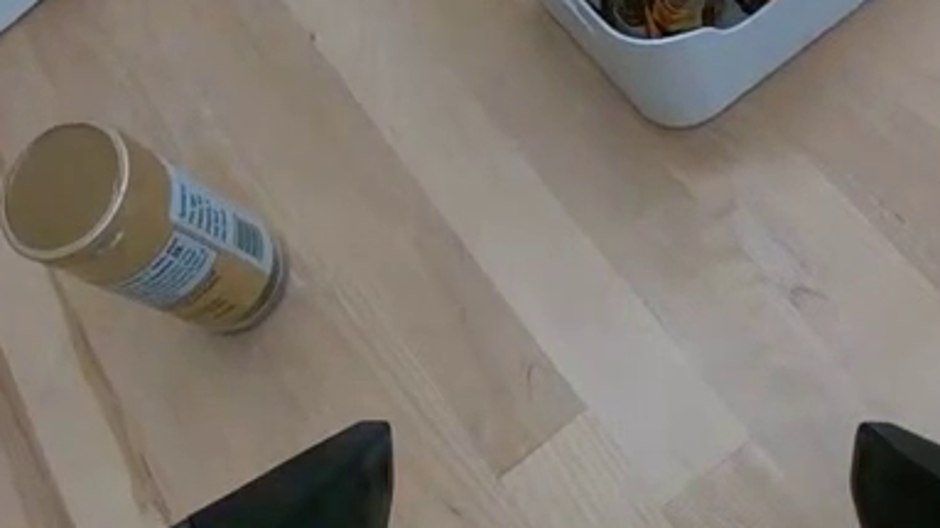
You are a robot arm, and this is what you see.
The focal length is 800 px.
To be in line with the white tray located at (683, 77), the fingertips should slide 42 mm right.
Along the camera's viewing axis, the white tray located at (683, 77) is 314 mm out.
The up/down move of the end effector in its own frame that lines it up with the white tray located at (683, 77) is 34 mm up.
